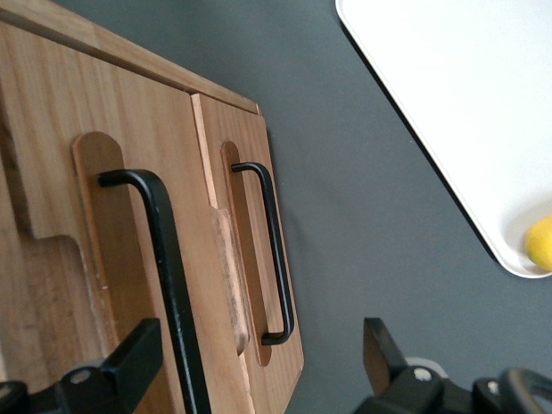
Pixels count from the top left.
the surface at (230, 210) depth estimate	308 millimeters
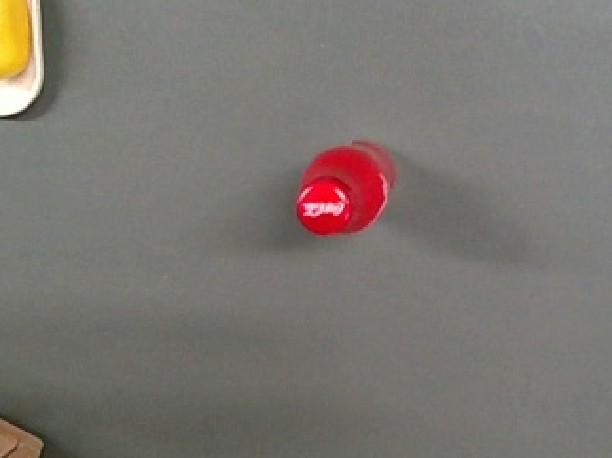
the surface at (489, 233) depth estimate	548 millimeters
